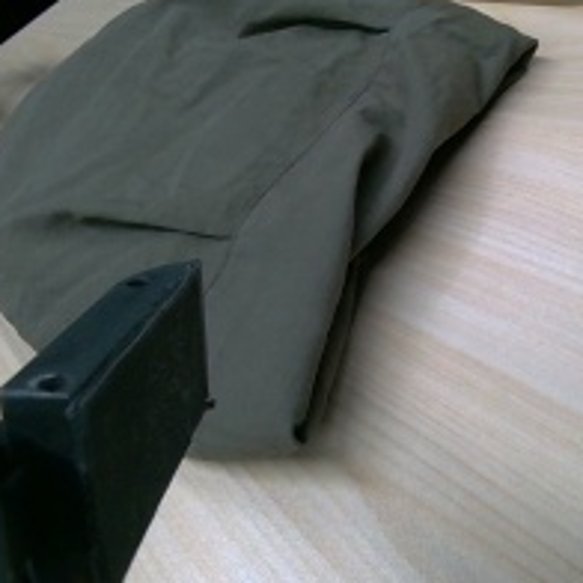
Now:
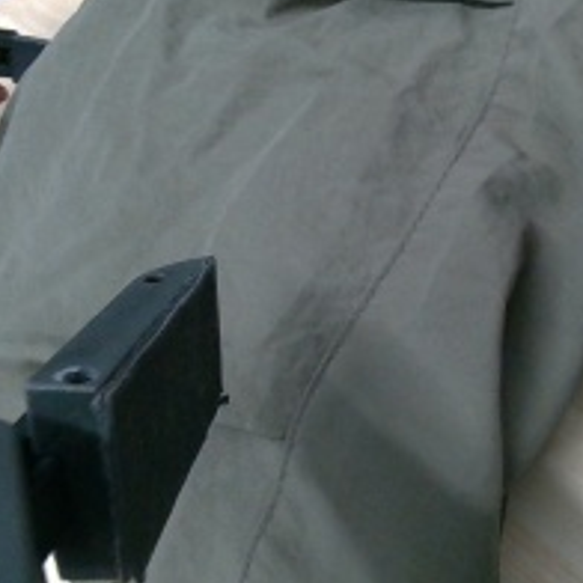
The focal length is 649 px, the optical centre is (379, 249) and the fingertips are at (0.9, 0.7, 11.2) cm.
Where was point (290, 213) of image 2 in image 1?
[244, 131]
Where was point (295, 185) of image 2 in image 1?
[249, 119]
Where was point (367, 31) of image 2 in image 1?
[303, 42]
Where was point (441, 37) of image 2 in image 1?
[347, 47]
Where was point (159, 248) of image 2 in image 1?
[149, 164]
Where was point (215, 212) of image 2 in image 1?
[193, 138]
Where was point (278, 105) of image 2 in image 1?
[242, 79]
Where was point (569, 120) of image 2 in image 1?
[412, 84]
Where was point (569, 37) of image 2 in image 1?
[416, 41]
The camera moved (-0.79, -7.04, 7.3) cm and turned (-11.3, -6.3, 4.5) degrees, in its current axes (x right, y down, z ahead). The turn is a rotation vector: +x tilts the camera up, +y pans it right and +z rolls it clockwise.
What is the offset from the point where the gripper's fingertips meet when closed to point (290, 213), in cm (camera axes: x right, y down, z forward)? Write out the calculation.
In image 1: (244, 131)
Lens distortion: small
With the camera's turn undone = (244, 131) rotated by (11.3, 6.3, -4.5) degrees = (298, 4)
Shift in y = 4 - 213 = -209 px
Pixels from centre = 4 - 249 = -245 px
Depth = (focal length * move down - pixels from centre * move ahead) / shift = (649 * (-7.04) - (-245) * 7.3) / (-209) = (-4568.96 - (-1788.5)) / (-209) = -2780.46 / (-209) = 13.3 cm
Right of the camera = (x - centre x) * depth / focal length = (290 - 379) * 13.3 / 649 = -1.8 cm
Down from the camera = (y - centre y) * depth / focal length = (213 - 249) * 13.3 / 649 = -0.7 cm
Offset = (right, down, depth) - fingertips = (-1.8, -0.7, 13.3) - (0.9, 0.7, 11.2) = (-2.7, -1.4, 2.1) cm
Between the fingers? no
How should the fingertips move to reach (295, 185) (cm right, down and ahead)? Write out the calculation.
In image 1: (249, 119)
Lens distortion: small
With the camera's turn undone = (249, 119) rotated by (11.3, 6.3, -4.5) degrees = (301, -9)
Shift in y = -9 - 185 = -194 px
Pixels from centre = -9 - 249 = -258 px
Depth = (focal length * move down - pixels from centre * move ahead) / shift = (649 * (-7.04) - (-258) * 7.3) / (-194) = (-4568.96 - (-1883.4)) / (-194) = -2685.56 / (-194) = 13.8 cm
Right of the camera = (x - centre x) * depth / focal length = (295 - 379) * 13.8 / 649 = -1.8 cm
Down from the camera = (y - centre y) * depth / focal length = (185 - 249) * 13.8 / 649 = -1.4 cm
Offset = (right, down, depth) - fingertips = (-1.8, -1.4, 13.8) - (0.9, 0.7, 11.2) = (-2.7, -2.1, 2.6) cm
Between the fingers? no
